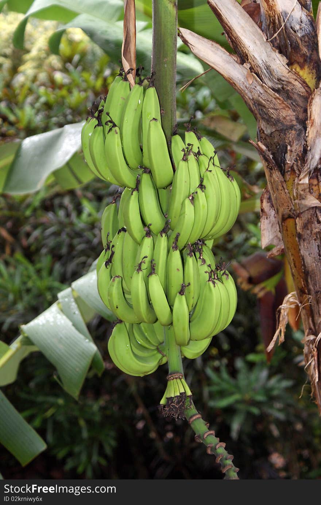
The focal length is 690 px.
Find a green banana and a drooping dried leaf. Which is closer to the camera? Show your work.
Green banana: pixel (132, 127), depth ≈ 145.5 cm
Drooping dried leaf: pixel (283, 318), depth ≈ 168.4 cm
Comparison: 145.5 < 168.4
Closer: green banana
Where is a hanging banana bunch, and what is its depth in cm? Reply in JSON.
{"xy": [159, 233], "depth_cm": 144.5}
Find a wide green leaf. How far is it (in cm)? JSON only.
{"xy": [61, 346], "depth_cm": 189.4}
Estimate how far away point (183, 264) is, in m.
1.476
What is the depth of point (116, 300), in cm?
146.4
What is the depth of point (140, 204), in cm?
145.3
